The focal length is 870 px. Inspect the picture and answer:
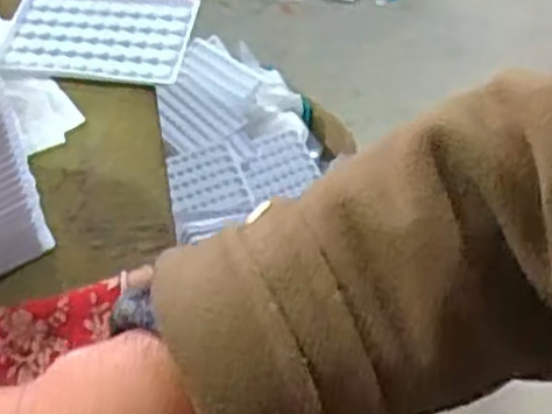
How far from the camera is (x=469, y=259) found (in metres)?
0.301

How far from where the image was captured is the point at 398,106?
1694mm

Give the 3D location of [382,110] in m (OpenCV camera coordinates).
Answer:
(0.204, -0.186, 1.679)

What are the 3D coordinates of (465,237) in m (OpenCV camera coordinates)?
(0.064, 0.010, 0.300)

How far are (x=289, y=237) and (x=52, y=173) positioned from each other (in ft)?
0.844

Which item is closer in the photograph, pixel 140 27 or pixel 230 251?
pixel 230 251

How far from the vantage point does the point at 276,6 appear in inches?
71.24

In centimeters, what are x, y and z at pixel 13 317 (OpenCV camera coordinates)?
(-13.1, 5.5, 43.1)

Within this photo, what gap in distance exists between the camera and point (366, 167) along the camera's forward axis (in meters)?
0.322

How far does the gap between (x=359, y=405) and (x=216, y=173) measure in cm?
71.6

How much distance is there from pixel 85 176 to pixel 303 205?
234 mm

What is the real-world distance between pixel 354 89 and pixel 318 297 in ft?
4.642

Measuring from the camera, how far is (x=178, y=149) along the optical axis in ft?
3.351

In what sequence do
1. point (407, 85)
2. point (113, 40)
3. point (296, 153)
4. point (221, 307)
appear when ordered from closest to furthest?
point (221, 307)
point (113, 40)
point (296, 153)
point (407, 85)

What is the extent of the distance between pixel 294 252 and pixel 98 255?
0.693 ft

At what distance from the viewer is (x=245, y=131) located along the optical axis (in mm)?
1056

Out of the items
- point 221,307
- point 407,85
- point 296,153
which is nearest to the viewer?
point 221,307

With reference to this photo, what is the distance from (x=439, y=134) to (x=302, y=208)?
0.184 feet

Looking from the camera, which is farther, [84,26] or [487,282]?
[84,26]

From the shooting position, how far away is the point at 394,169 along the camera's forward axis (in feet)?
1.033

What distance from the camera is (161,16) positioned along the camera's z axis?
2.001 ft

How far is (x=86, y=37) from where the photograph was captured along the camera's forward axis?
0.593 m
